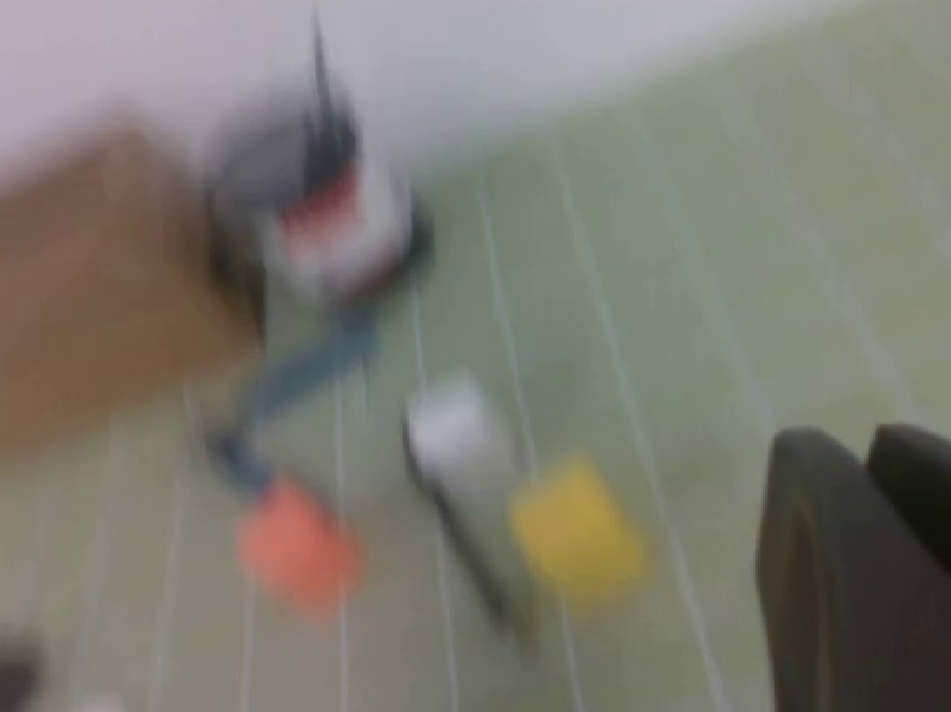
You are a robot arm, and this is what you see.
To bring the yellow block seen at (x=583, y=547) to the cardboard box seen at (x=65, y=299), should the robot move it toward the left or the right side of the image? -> Left
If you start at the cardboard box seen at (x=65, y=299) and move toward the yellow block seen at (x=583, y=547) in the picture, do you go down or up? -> Down
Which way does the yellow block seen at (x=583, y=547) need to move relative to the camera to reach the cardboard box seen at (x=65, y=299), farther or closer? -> Farther
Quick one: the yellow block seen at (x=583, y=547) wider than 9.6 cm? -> No
